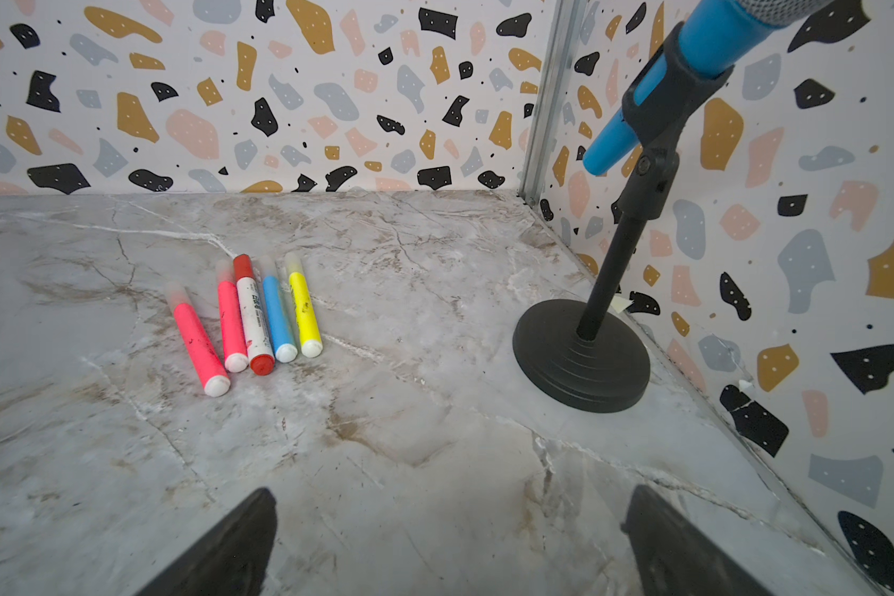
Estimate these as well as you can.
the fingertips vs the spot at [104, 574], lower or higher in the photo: higher
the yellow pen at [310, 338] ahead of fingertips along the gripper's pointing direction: 17.5 centimetres
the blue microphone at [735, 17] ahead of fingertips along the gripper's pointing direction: 12.9 centimetres
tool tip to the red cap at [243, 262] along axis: 25.9 centimetres
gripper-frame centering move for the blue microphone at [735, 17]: right: 12.1 centimetres, then up: 12.2 centimetres
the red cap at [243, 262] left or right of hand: left
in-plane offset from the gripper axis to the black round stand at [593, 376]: right: 10.6 centimetres, then down: 8.3 centimetres
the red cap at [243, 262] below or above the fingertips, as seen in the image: above
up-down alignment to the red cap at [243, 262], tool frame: down: 3.4 centimetres
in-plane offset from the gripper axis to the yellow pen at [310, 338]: left: 11.4 centimetres, then down: 6.1 centimetres
